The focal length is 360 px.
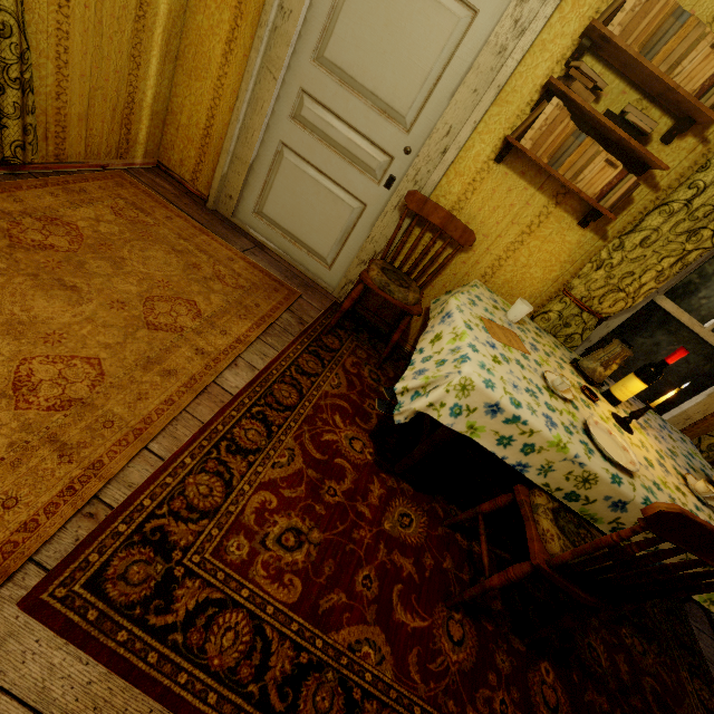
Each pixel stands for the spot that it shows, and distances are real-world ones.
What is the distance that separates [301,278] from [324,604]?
2355 mm

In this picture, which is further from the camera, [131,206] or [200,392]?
[131,206]

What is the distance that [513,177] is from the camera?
2318 mm

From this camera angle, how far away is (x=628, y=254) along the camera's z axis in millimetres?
2178

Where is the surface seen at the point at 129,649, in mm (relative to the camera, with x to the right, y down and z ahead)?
(-676, 872, 1063)

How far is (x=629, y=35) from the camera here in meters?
1.71

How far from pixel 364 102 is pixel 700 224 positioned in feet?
7.11

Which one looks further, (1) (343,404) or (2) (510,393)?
(1) (343,404)

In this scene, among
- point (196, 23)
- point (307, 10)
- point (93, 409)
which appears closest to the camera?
point (93, 409)

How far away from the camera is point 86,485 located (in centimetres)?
128

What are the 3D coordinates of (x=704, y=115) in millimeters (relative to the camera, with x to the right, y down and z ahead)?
(1704, -1185, 1751)

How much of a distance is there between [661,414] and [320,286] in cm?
293

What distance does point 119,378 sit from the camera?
5.27 ft

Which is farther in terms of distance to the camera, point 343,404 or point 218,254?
point 218,254

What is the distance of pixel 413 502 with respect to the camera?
6.58ft

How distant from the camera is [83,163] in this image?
249 centimetres

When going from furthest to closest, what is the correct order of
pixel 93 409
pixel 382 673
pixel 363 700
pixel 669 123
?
pixel 669 123 → pixel 93 409 → pixel 382 673 → pixel 363 700

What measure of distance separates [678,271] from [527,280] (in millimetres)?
836

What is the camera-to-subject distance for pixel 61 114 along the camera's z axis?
2.18 m

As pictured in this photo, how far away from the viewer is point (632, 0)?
165 centimetres

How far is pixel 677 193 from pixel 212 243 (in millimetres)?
2966

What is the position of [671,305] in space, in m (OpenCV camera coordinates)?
(2.12, -0.35, 2.40)

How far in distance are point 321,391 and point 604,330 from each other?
2.07 meters
